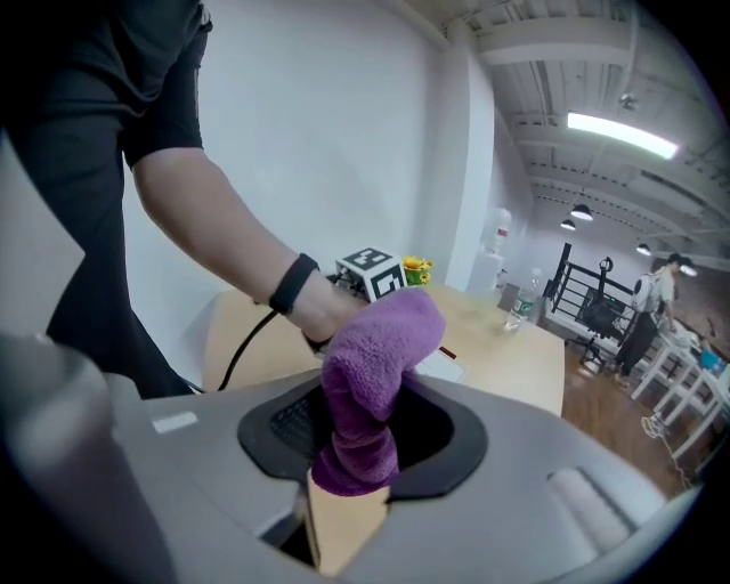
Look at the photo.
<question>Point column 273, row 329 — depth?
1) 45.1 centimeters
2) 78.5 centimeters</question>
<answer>1</answer>
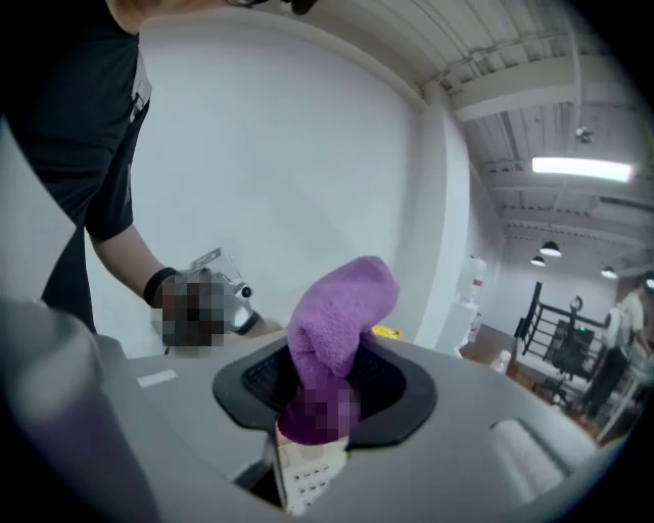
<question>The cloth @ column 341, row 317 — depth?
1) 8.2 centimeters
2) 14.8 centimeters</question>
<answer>1</answer>
